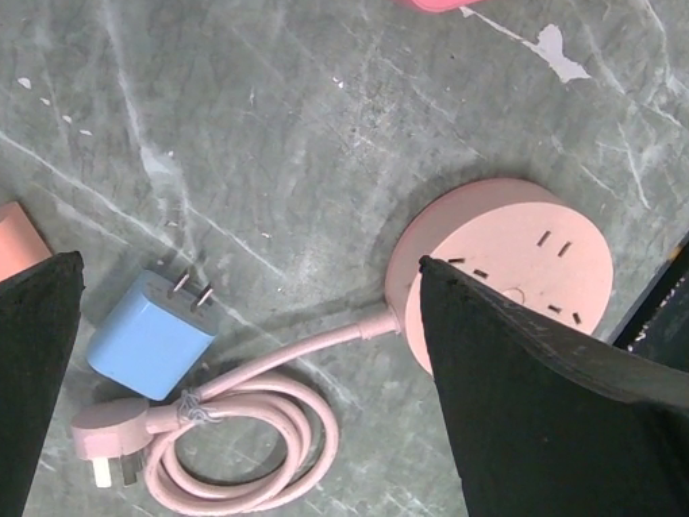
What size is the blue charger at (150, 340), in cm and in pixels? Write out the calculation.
Actual size ≈ 5.0 cm
Endpoints: (119, 383), (188, 291)
Apparent size = √((188 − 119)² + (383 − 291)²) = 115 px
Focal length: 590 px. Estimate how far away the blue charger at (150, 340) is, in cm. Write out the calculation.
Depth = focal length × actual size / apparent size = 590 × 5.0 / 115 = 25.7 cm
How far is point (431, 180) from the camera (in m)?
0.27
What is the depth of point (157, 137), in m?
0.24
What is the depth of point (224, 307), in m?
0.28
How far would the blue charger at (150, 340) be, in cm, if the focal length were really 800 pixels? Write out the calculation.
Depth = focal length × actual size / apparent size = 800 × 5.0 / 115 = 34.8 cm
